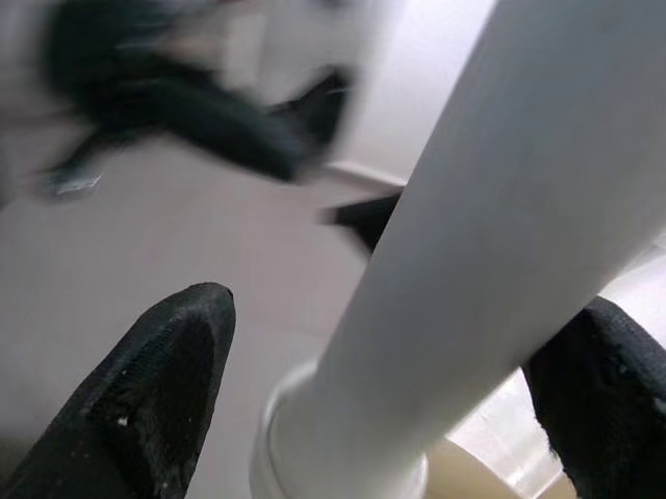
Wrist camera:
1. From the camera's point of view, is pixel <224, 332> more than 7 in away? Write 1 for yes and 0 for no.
0
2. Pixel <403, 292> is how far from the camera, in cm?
7.8 cm
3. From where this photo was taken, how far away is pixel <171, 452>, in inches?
2.8 in
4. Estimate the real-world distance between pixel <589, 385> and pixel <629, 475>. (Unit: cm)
1.3 cm
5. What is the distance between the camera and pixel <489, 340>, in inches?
3.0 in
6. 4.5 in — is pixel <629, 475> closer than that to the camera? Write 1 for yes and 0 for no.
1
